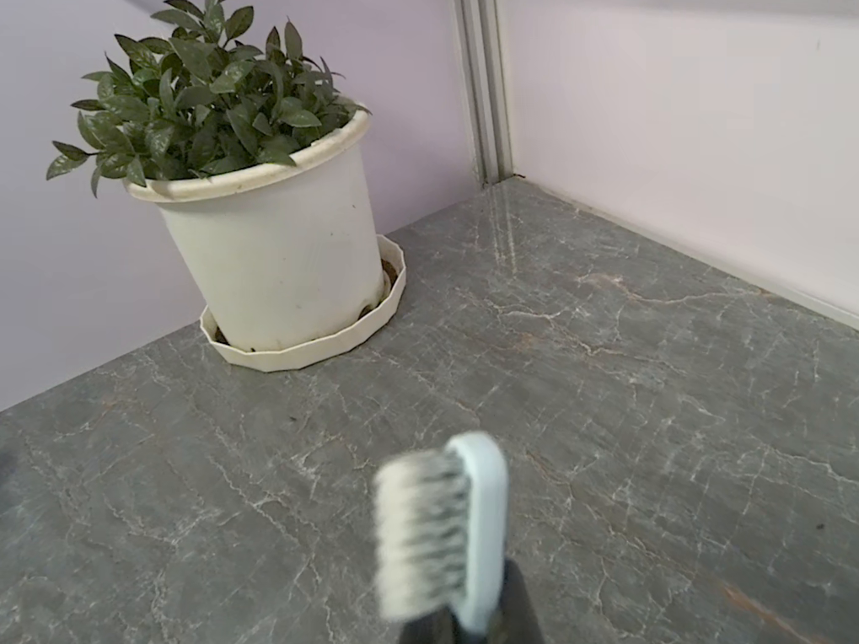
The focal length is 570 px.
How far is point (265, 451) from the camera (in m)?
0.350
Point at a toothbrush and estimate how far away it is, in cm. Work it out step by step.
Position in the image: (437, 491)
Edges: (378, 593), (499, 593)
Span in pixels = 499 - 378 = 121 px
Physical span ≈ 1.7 cm
Distance = focal length × physical span / span in pixels = 570 × 1.7 / 121 = 8.0 cm
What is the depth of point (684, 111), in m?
0.429
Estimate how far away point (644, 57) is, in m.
0.441
